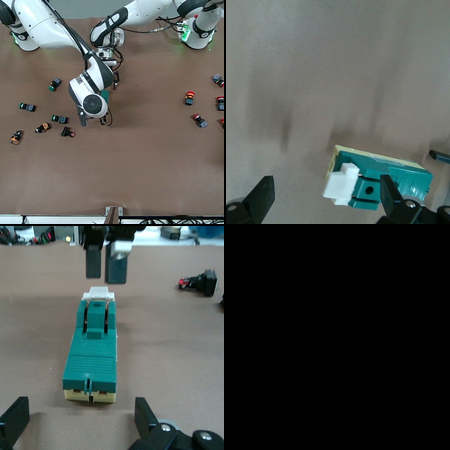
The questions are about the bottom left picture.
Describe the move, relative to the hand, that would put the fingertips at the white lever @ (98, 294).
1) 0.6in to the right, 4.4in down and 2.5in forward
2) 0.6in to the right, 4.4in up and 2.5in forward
2) 0.6in to the right, 4.4in up and 2.5in forward
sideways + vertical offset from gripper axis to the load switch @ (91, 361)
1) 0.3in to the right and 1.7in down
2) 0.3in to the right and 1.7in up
2) 0.3in to the right and 1.7in up
